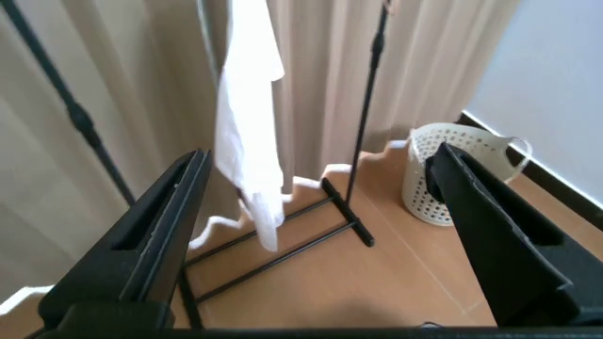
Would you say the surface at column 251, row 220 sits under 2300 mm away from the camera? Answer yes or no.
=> Yes.
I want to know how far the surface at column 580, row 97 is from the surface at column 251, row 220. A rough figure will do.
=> 150 cm.
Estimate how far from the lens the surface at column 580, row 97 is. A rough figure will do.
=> 127 cm.
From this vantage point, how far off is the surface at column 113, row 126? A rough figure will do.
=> 86 cm.
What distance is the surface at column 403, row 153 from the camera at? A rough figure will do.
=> 170 cm.
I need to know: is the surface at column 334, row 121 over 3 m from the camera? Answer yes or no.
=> No.
